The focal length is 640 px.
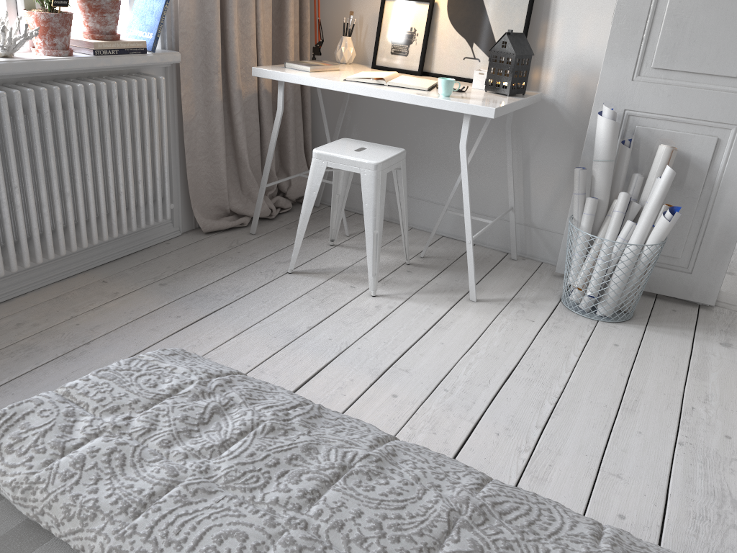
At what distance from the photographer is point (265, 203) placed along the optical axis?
10.4 feet

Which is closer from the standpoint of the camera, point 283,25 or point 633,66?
point 633,66

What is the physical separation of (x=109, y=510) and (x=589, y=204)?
7.40 feet

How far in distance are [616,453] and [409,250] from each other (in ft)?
4.89

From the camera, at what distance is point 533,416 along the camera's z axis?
1918mm

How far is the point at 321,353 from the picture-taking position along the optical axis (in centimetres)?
214

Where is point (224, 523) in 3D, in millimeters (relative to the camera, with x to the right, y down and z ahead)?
(-151, 263, 673)

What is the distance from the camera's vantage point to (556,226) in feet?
9.83

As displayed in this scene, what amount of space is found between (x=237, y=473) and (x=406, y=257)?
7.24 ft

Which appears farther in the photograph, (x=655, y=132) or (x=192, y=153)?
(x=192, y=153)

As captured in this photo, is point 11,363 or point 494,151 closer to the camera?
point 11,363

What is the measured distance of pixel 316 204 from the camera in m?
3.53

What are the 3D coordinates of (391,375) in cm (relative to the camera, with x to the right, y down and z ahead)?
(7, 33, 206)

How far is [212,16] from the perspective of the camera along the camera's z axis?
2.64 meters

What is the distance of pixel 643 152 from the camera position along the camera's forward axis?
2.60 metres

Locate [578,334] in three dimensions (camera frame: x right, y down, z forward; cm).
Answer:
(80, 23, 243)

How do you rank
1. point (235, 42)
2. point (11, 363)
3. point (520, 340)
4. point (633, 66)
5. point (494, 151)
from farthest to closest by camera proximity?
point (494, 151) → point (235, 42) → point (633, 66) → point (520, 340) → point (11, 363)

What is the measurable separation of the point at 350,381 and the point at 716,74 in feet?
5.91

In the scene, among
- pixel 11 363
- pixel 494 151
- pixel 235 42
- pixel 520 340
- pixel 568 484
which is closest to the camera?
pixel 568 484

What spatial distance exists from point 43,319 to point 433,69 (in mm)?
1948

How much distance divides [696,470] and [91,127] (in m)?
2.27

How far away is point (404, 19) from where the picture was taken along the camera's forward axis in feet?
9.60

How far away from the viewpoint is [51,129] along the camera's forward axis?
215cm
